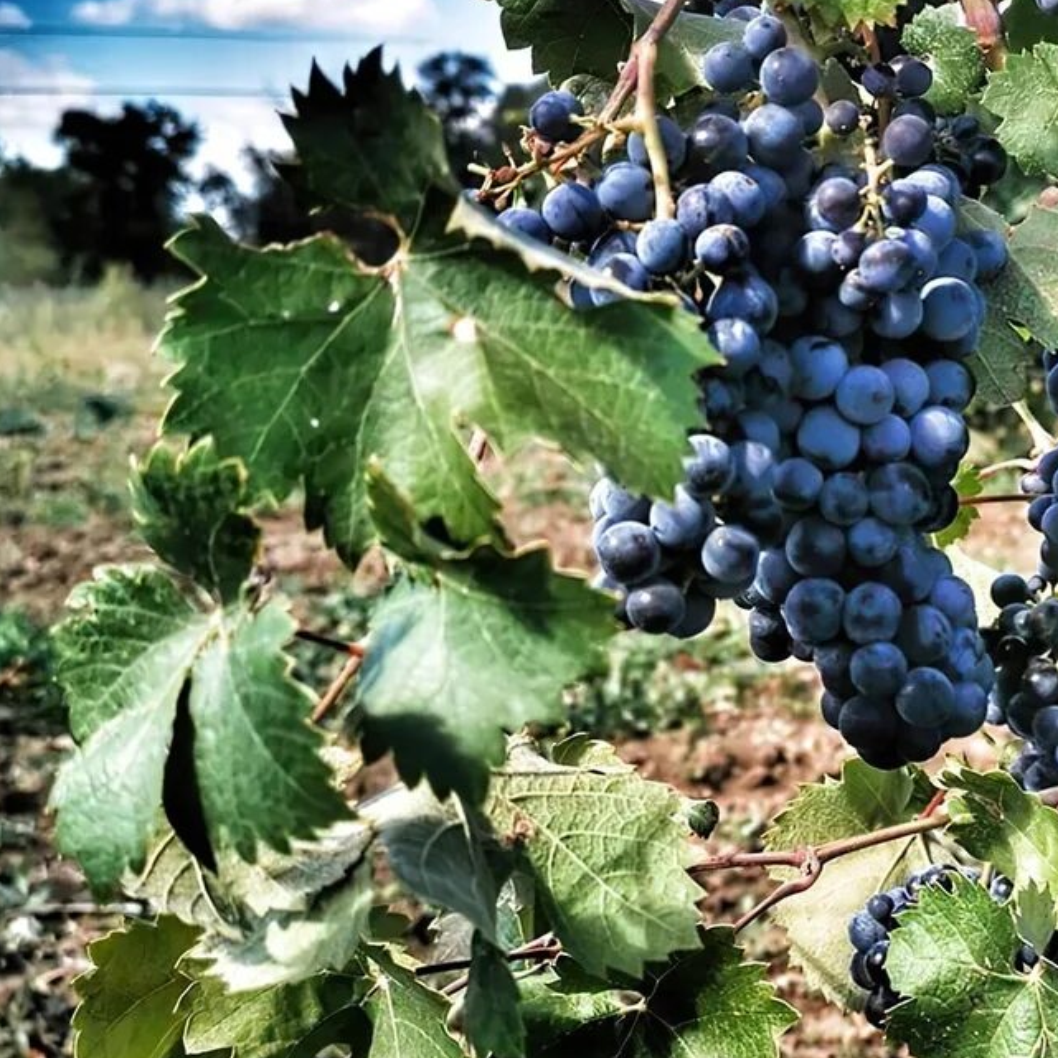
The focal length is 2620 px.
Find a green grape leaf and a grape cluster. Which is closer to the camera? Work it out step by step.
Green grape leaf: pixel (415, 373), depth ≈ 60.5 cm
Grape cluster: pixel (802, 388), depth ≈ 66.9 cm
Compare the depths: 60.5 < 66.9
Closer to the camera: green grape leaf
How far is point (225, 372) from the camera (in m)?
0.60
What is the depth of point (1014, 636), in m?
0.89
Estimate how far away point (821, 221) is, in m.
0.67
